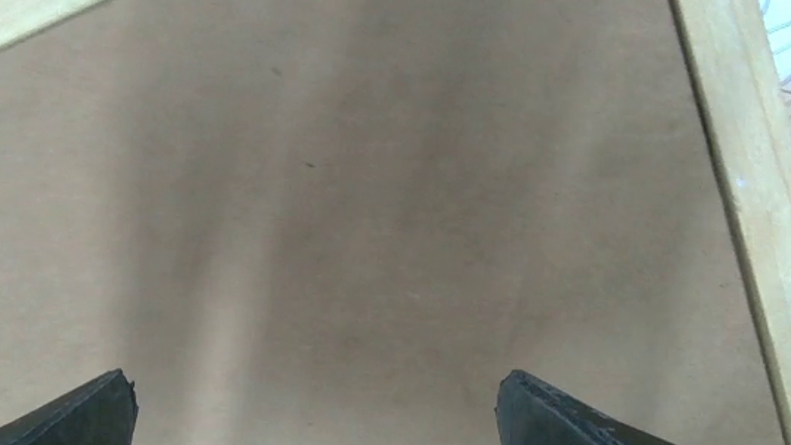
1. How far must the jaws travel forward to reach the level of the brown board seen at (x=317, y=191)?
About 0.046 meters
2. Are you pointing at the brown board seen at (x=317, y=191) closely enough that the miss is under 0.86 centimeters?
No
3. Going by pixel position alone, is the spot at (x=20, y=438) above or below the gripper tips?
Below
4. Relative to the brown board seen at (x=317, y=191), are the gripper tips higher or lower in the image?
Lower
